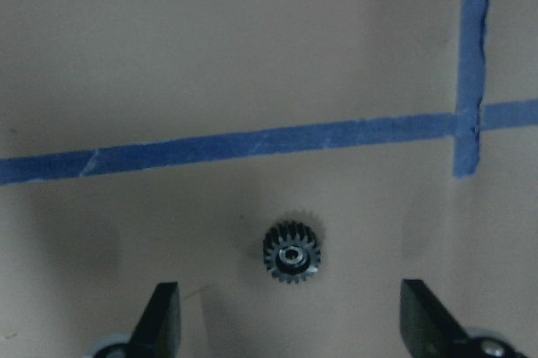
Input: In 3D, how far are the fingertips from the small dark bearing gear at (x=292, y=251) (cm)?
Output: 1.6 cm
